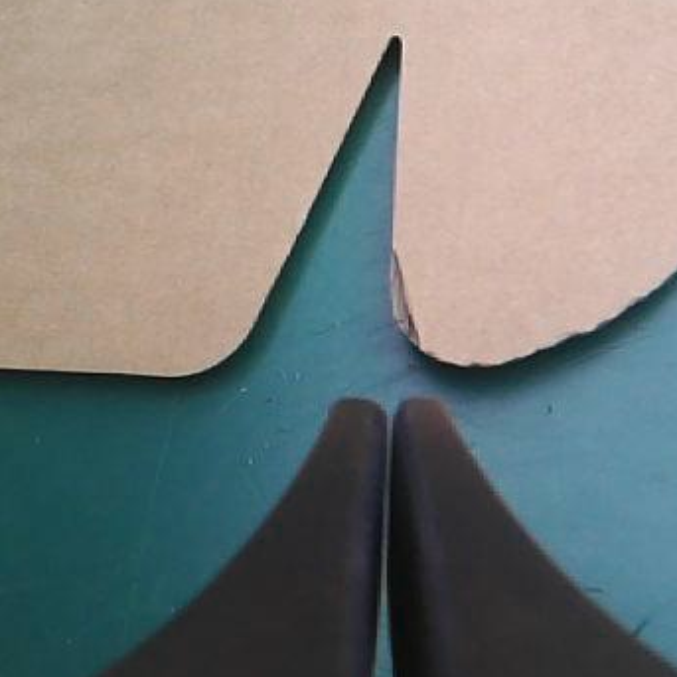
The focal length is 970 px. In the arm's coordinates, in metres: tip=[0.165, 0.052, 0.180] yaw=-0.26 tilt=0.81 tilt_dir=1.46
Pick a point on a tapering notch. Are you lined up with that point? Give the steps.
Tapering notch: pixel (374, 200)
Spot straight below the gripper: (448, 554)
Gap right in the image ≈ -0.017 m
Gap up in the image ≈ 0.084 m
Image right, in the arm's axes = (cos(yaw), sin(yaw)) = (cos(-0.26), sin(-0.26)) = (0.966, -0.257)
Image up, in the arm's axes = (-sin(yaw), cos(yaw)) = (0.257, 0.966)
Move = gap right × image right + gap up × image up = -0.017 × (0.966, -0.257) + 0.084 × (0.257, 0.966) = (0.005, 0.086) m
Target = tip + move = (0.165, 0.052) + (0.005, 0.086) = (0.170, 0.138) m
Length of the move = √(0.005² + 0.086²) = 0.086 m
Lined up (within 0.02 m)? 0.086 ≥ 0.02, so no
